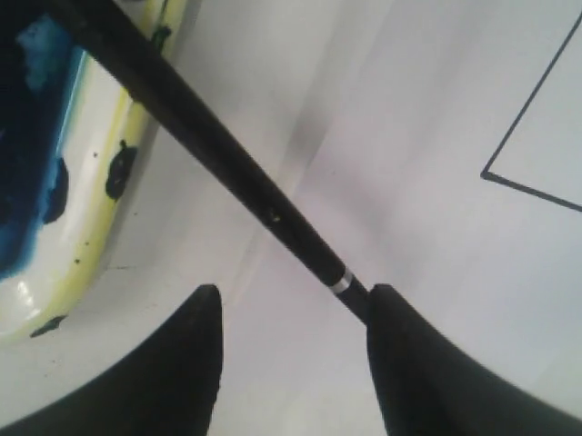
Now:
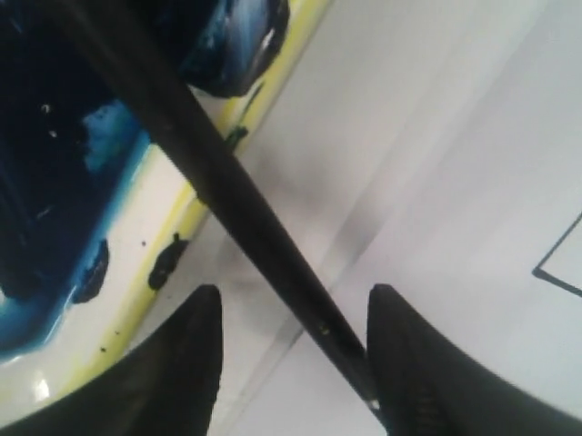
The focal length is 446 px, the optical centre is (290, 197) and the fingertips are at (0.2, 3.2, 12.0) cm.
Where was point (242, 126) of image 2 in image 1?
[164, 25]
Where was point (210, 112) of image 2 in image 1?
[133, 15]
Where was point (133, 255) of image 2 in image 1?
[87, 168]
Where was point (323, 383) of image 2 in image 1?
[303, 290]
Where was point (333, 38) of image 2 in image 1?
out of view
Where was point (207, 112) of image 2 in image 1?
[131, 17]
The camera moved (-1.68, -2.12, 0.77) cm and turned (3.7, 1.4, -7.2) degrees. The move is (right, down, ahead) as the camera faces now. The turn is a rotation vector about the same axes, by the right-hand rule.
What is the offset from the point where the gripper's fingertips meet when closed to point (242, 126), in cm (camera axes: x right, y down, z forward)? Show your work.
Same point in image 1: (164, 25)
Lens distortion: small
With the camera's turn undone = (164, 25) rotated by (-3.7, -1.4, 7.2) degrees = (176, 42)
Shift in y = 42 − 126 = -84 px
Pixels from centre = 42 − 197 = -155 px
Depth = (focal length × move down − pixels from centre × move ahead) ÷ shift = (446 × (-2.12) − (-155) × 0.77) ÷ (-84) = (-945.52 − (-119.35)) ÷ (-84) = -826.17 ÷ (-84) = 9.8 cm
Right of the camera = (x − centre x) × depth ÷ focal length = (242 − 290) × 9.8 ÷ 446 = -1.1 cm
Down from the camera = (y − centre y) × depth ÷ focal length = (126 − 197) × 9.8 ÷ 446 = -1.6 cm
Offset = (right, down, depth) − fingertips = (-1.1, -1.6, 9.8) − (0.2, 3.2, 12.0) = (-1.3, -4.8, -2.2) cm
Would closing now pinch that exact spot? no
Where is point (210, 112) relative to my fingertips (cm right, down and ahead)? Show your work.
Same point in image 1: (133, 15)
Lens distortion: small
With the camera's turn undone = (133, 15) rotated by (-3.7, -1.4, 7.2) degrees = (147, 28)
Shift in y = 28 − 112 = -84 px
Pixels from centre = 28 − 197 = -169 px
Depth = (focal length × move down − pixels from centre × move ahead) ÷ shift = (446 × (-2.12) − (-169) × 0.77) ÷ (-84) = (-945.52 − (-130.13)) ÷ (-84) = -815.39 ÷ (-84) = 9.7 cm
Right of the camera = (x − centre x) × depth ÷ focal length = (210 − 290) × 9.7 ÷ 446 = -1.7 cm
Down from the camera = (y − centre y) × depth ÷ focal length = (112 − 197) × 9.7 ÷ 446 = -1.8 cm
Offset = (right, down, depth) − fingertips = (-1.7, -1.8, 9.7) − (0.2, 3.2, 12.0) = (-1.9, -5.0, -2.3) cm
Would closing now pinch that exact spot? no
